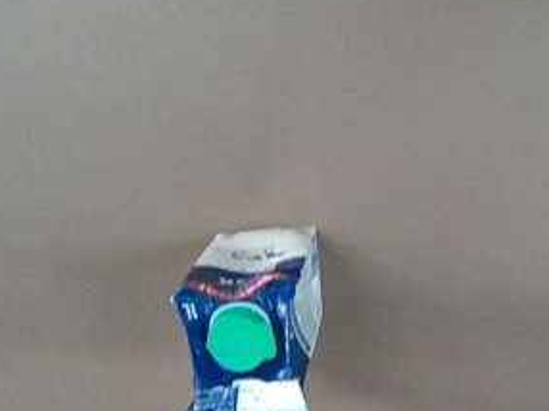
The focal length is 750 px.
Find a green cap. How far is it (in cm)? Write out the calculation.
Position in the image: (240, 340)
Opposite edges: (208, 338), (275, 338)
Size in the image = 275 - 208 = 67 px
Actual size ≈ 3.4 cm
Distance = focal length × actual size / size in the image = 750 × 3.4 / 67 = 38.1 cm
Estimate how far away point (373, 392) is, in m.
0.583
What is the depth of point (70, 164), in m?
0.536
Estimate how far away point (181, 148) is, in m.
0.533
